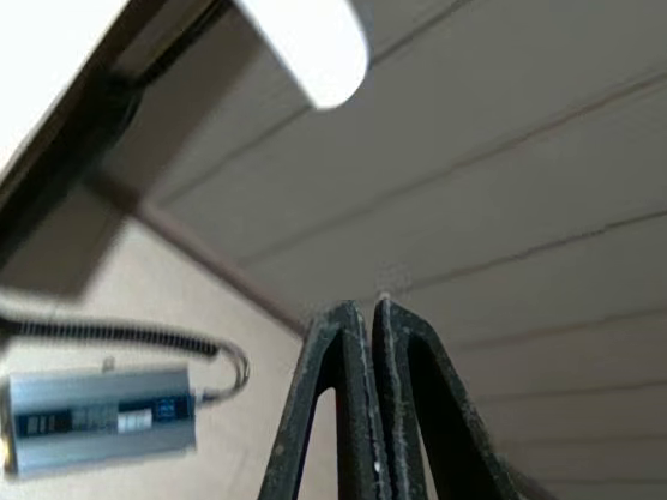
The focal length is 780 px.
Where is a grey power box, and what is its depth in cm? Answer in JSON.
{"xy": [108, 415], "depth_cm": 100.0}
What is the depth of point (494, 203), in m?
0.763
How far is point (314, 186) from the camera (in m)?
0.864
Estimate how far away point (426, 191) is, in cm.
78.8
